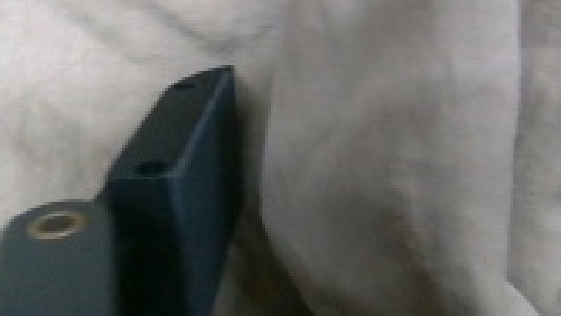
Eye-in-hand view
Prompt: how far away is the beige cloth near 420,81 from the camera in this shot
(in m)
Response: 0.063 metres

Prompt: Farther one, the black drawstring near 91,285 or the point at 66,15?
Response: I don't see any black drawstring in this image.

